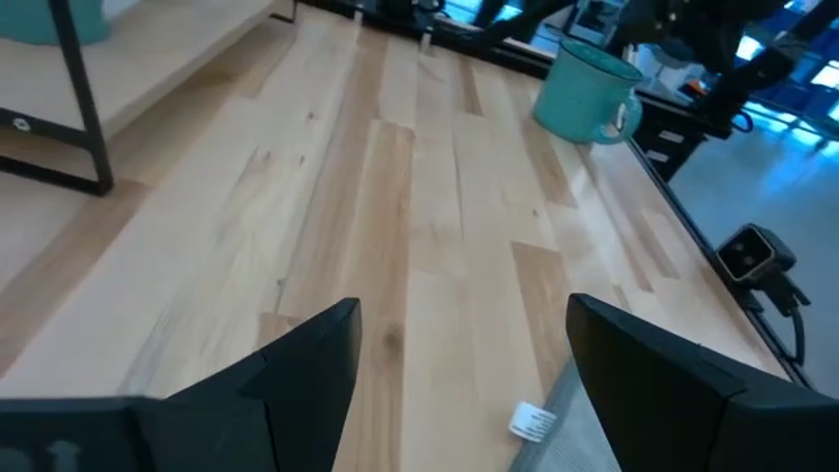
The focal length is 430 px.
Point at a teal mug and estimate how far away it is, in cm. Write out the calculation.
Location: (586, 95)
Opposite edges: (545, 77), (640, 119)
Size in pixels = √((640 − 545)² + (119 − 77)²) = 104 px
Actual size ≈ 12.8 cm
Depth = focal length × actual size / size in pixels = 430 × 12.8 / 104 = 52.9 cm
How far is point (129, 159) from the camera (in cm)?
29.2
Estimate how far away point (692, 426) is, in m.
0.064
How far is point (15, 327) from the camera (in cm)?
19.4
